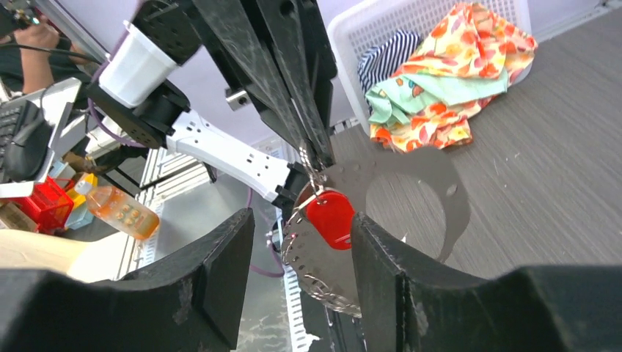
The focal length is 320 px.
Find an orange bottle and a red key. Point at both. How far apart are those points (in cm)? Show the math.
Orange bottle: pixel (113, 205), depth: about 72.3 cm
Red key: pixel (331, 210), depth: about 15.3 cm
Offset across the image: about 45.9 cm
Depth offset = 72.3 - 15.3 = 57.0 cm
Total distance = sqrt(offset across the image^2 + depth offset^2) = sqrt(45.9^2 + 57.0^2) = 73.2 cm
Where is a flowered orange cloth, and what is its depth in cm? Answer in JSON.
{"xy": [476, 44], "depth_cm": 56.6}
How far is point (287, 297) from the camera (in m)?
0.562
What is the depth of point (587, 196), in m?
0.461
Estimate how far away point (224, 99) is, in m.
0.751
